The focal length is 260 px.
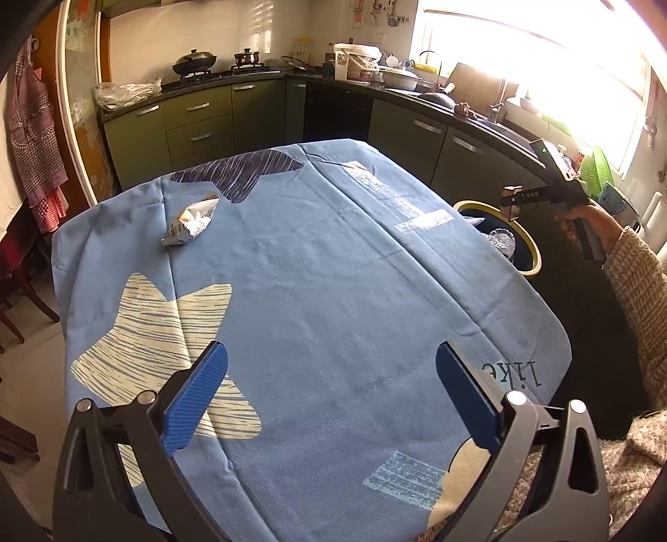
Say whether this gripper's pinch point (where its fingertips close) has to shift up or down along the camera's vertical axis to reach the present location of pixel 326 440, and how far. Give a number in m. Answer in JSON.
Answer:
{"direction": "down", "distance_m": 0.088}

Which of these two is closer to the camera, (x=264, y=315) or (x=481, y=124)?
(x=264, y=315)

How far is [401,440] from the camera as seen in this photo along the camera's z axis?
0.163 m

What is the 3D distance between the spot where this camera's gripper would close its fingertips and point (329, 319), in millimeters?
103

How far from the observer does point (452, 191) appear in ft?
2.762

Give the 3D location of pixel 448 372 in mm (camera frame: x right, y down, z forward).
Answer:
(48, 40, 91)

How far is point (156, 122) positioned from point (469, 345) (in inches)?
70.76

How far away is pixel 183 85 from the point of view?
1125 millimetres

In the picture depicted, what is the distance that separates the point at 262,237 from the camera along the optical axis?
29.6cm

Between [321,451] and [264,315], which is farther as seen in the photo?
[264,315]

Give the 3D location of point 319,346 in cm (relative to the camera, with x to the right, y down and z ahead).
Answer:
(-0.9, 6.2, 21.4)

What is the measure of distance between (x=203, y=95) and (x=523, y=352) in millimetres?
1831

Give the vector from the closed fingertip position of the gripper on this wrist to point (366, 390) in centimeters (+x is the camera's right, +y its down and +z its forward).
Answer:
(2.9, 6.0, 6.0)

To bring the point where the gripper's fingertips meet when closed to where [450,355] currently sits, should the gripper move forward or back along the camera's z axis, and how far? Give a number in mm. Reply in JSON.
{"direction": "back", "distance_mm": 39}

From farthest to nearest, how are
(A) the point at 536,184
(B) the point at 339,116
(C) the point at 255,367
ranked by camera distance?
(B) the point at 339,116, (A) the point at 536,184, (C) the point at 255,367

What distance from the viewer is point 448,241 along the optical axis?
0.329m

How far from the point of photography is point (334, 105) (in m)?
1.147

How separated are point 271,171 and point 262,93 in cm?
147.6

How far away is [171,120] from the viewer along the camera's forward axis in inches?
45.42

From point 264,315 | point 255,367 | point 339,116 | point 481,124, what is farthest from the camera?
point 339,116

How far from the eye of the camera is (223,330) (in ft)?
0.699

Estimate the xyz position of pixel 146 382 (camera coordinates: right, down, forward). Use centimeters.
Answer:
(-16.2, 9.5, 16.7)

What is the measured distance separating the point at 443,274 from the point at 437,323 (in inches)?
2.80

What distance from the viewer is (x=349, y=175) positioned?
0.418m

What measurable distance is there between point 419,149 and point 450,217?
2.186ft

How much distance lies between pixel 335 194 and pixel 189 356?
0.970 ft

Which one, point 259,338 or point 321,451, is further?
point 259,338
